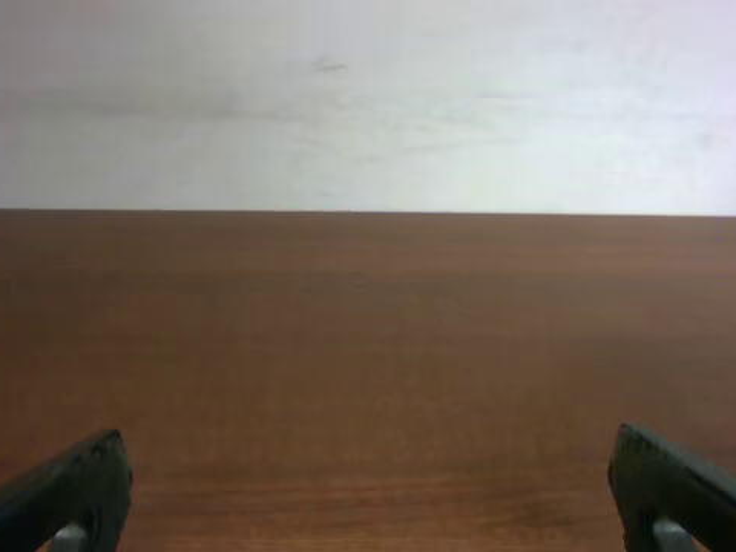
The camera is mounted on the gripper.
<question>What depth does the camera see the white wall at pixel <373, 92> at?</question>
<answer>The white wall at pixel <373, 92> lies at roughly 56 cm from the camera.</answer>
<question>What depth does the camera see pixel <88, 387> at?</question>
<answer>Pixel <88, 387> lies at roughly 35 cm from the camera.</answer>
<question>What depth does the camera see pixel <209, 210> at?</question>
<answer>Pixel <209, 210> lies at roughly 63 cm from the camera.</answer>
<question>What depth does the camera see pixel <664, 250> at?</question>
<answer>Pixel <664, 250> lies at roughly 56 cm from the camera.</answer>
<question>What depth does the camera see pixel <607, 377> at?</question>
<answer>Pixel <607, 377> lies at roughly 37 cm from the camera.</answer>
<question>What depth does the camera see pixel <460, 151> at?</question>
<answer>Pixel <460, 151> lies at roughly 60 cm from the camera.</answer>
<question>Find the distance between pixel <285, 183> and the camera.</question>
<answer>Measured from the camera, pixel <285, 183> is 62 cm away.</answer>
